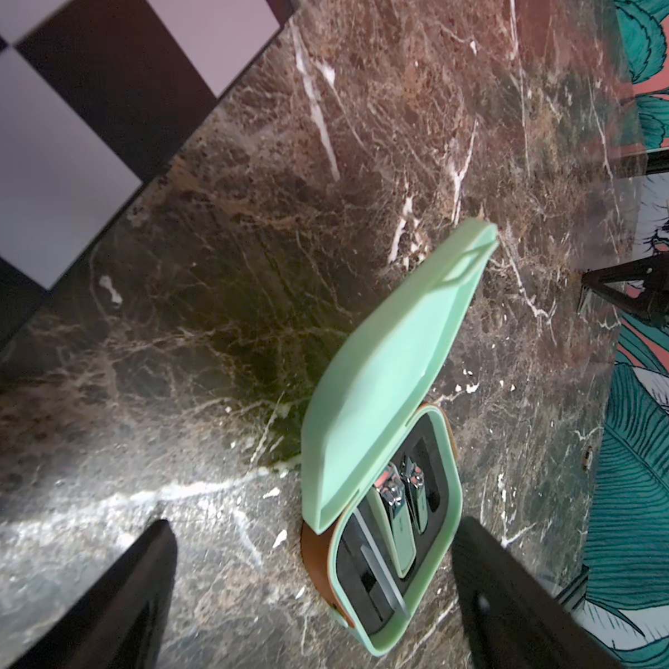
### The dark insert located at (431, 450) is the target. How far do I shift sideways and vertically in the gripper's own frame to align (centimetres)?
right: 7.3 centimeters, then down: 7.8 centimeters

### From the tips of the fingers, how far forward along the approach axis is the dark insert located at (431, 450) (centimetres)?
10.9 centimeters

